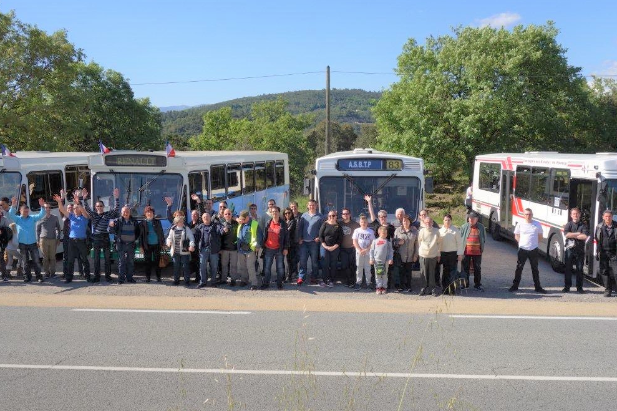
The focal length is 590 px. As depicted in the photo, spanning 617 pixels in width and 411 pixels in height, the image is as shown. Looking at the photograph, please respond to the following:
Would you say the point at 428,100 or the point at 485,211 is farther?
the point at 428,100

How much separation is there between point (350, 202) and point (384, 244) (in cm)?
219

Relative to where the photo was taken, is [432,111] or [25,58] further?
[432,111]

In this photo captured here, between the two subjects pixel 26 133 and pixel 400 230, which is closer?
pixel 400 230

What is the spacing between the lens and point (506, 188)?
20068 millimetres

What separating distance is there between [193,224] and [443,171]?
22865mm

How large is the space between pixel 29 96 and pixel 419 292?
1950 cm

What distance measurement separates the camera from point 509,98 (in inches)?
1165

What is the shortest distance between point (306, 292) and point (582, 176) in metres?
6.83

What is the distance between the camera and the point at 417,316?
10202mm

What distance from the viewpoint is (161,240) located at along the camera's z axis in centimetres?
1320

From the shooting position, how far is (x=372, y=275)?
43.6 feet

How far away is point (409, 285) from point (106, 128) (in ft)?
141

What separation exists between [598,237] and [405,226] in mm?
3876

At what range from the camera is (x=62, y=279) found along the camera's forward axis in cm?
1353

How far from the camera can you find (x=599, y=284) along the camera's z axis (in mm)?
13143

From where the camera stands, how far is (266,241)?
41.1 feet

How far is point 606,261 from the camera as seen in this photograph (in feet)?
39.0

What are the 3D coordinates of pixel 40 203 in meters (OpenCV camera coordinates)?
(-7.03, -0.06, 15.53)

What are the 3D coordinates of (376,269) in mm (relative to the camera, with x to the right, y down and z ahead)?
(1404, 1314, 12090)

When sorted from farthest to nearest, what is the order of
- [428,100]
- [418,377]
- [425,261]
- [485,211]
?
[428,100], [485,211], [425,261], [418,377]

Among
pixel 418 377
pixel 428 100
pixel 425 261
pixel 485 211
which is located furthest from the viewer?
pixel 428 100

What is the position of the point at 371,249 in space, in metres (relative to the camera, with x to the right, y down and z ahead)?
(1.31, 0.92, 12.15)
